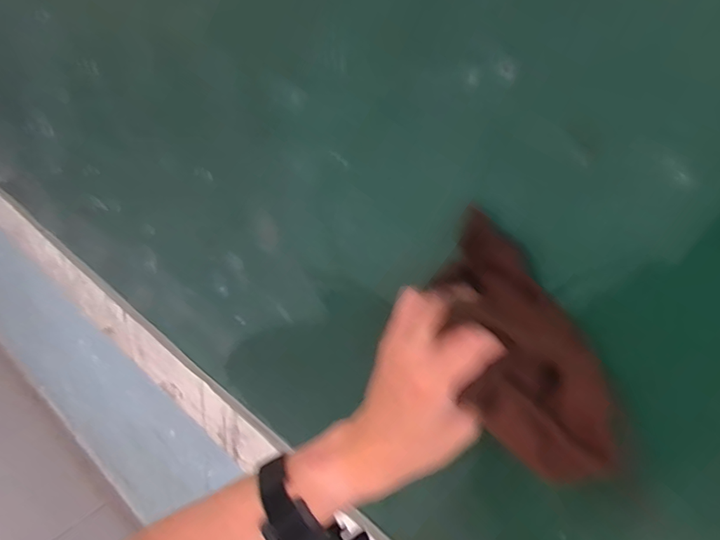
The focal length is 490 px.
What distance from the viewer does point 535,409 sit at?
305mm

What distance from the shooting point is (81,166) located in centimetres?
74.7

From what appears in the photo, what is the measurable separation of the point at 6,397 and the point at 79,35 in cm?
162.0

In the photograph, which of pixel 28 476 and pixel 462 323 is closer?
pixel 462 323

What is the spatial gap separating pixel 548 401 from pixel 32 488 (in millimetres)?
2144

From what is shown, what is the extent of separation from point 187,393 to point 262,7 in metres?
0.662

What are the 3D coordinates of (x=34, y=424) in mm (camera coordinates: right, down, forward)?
(-1251, 596, 1844)

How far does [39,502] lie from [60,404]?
14.24 inches

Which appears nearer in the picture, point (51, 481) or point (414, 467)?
point (414, 467)

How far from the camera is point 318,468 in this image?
0.352 m

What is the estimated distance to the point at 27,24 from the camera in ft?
2.426

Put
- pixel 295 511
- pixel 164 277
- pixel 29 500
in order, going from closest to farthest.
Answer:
pixel 295 511 < pixel 164 277 < pixel 29 500

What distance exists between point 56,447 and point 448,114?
6.506 ft

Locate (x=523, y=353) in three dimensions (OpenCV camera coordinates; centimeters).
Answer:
(9.9, 5.1, 29.7)

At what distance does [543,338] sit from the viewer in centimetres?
29.9

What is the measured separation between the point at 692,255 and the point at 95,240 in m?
0.824

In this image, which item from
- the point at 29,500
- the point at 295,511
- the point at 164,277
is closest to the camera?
the point at 295,511

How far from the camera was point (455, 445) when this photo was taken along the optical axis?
334mm

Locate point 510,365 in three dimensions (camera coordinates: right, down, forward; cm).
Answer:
(9.1, 5.8, 29.8)

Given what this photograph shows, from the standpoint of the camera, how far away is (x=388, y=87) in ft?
1.616

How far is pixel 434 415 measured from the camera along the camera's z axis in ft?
1.062

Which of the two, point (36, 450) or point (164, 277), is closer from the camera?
point (164, 277)

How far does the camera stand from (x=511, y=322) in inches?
12.04
